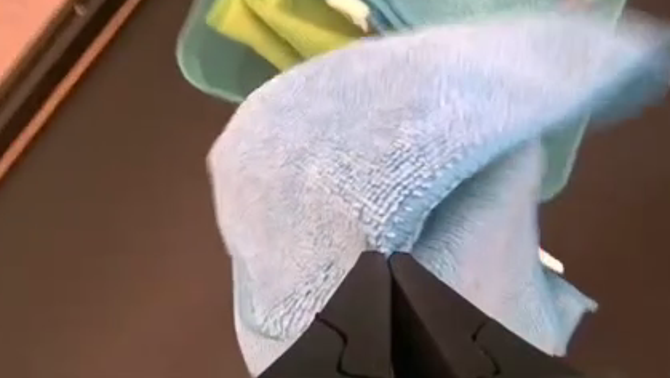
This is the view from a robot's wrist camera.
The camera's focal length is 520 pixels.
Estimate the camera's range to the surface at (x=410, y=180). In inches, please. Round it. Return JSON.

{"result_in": 6}

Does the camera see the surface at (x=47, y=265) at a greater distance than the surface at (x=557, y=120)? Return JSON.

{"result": true}

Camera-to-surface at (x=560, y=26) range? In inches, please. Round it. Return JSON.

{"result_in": 7}

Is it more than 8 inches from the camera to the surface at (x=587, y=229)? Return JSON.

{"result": true}

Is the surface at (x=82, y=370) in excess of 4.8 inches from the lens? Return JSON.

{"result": true}

